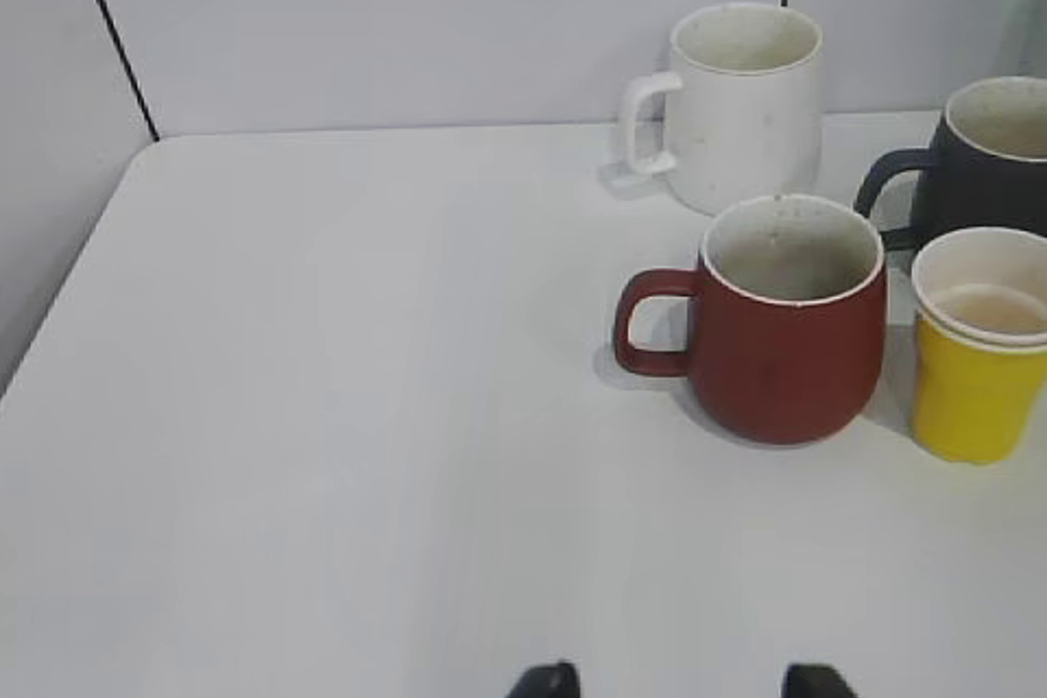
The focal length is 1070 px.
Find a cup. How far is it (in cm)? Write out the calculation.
Position in the image: (786, 369)
Endpoints: (706, 411), (830, 200)
Apparent size = √((830 − 706)² + (411 − 200)²) = 245 px
Physical size ≈ 10.8 cm
Distance from the camera = focal length × physical size ÷ apparent size = 1070 × 10.8 ÷ 245 = 47.2 cm
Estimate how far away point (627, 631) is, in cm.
41.0
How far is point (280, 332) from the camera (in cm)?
53.7
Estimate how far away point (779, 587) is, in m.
0.423
